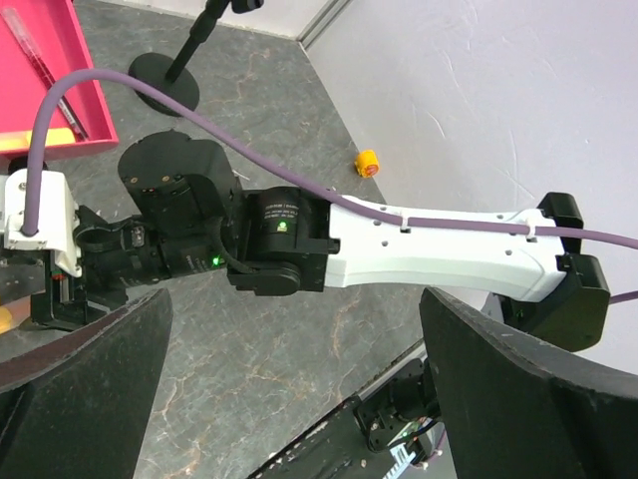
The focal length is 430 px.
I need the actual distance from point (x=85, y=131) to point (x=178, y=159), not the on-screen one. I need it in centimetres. 21.1 centimetres
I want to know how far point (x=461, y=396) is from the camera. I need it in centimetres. 11.2 centimetres
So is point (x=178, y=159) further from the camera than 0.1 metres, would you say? yes
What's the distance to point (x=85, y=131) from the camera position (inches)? 16.6 inches
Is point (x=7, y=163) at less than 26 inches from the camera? yes
